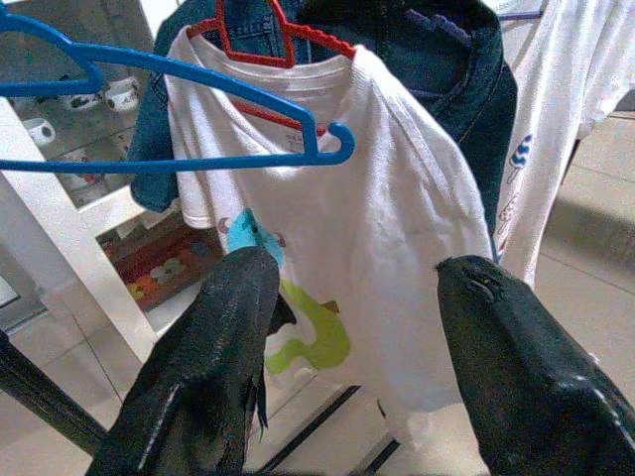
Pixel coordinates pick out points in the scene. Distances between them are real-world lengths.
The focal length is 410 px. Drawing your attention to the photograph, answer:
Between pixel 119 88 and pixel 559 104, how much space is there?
77.1 cm

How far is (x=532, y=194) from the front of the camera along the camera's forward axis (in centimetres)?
63.0

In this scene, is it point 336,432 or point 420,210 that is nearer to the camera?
point 420,210

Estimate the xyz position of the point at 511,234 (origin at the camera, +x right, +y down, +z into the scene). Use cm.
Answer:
(32.1, -0.9, 68.4)

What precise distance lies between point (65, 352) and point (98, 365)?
4.98 inches

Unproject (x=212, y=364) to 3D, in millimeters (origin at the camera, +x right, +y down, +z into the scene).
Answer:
(-17, 19, 62)

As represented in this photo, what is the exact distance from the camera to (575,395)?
0.192 feet

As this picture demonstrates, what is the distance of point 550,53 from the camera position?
1.648 ft

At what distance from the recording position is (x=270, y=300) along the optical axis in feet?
0.32

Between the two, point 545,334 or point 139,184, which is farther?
point 139,184

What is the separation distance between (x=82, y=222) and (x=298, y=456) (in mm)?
631

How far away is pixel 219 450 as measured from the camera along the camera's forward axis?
67mm

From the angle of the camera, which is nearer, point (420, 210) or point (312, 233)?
point (420, 210)

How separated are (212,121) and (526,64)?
402mm

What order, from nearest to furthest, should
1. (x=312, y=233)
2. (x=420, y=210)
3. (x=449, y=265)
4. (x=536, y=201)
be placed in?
(x=449, y=265) → (x=420, y=210) → (x=312, y=233) → (x=536, y=201)

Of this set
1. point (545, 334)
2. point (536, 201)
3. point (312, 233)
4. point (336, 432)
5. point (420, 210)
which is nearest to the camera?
point (545, 334)

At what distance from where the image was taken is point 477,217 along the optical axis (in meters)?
0.27

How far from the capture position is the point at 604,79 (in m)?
0.52

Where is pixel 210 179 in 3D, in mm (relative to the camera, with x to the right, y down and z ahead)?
(-127, -68, 455)

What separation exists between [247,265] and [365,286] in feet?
0.92

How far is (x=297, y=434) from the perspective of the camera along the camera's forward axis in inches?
34.36

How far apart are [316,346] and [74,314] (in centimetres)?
94.7

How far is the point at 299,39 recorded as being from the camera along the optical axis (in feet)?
0.99
